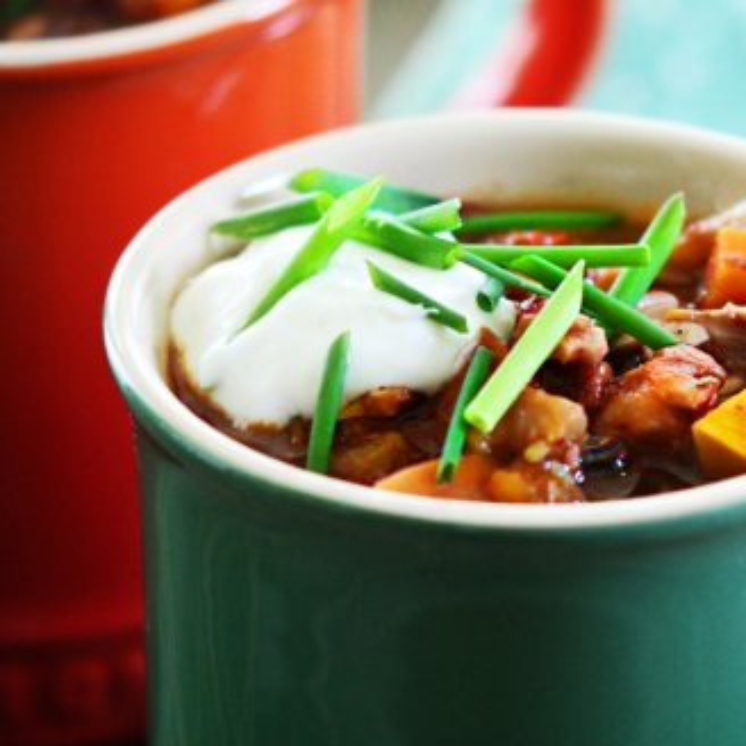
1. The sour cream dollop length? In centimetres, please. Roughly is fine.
Approx. 3 cm.
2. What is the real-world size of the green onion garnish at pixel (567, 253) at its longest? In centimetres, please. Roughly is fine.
Approx. 2 cm.
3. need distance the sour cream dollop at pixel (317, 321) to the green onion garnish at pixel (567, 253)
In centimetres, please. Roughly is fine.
Approx. 3 cm.
